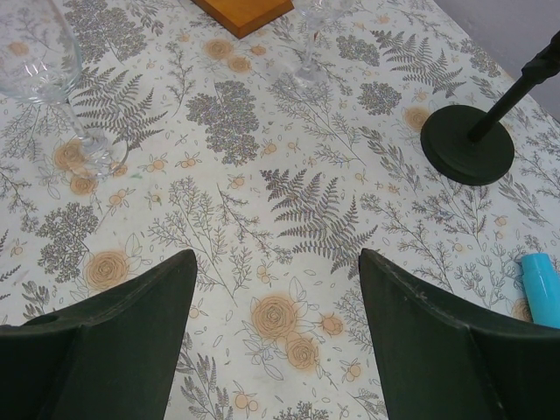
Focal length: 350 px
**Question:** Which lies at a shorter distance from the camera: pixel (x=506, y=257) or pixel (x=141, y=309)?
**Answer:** pixel (x=141, y=309)

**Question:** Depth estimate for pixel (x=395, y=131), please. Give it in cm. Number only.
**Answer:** 43.8

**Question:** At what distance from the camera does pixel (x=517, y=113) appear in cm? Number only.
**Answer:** 46.9

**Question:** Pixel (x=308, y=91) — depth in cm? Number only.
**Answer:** 45.4

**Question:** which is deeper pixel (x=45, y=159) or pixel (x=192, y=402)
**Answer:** pixel (x=45, y=159)

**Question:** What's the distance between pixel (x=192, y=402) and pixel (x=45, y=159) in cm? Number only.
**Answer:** 30.6

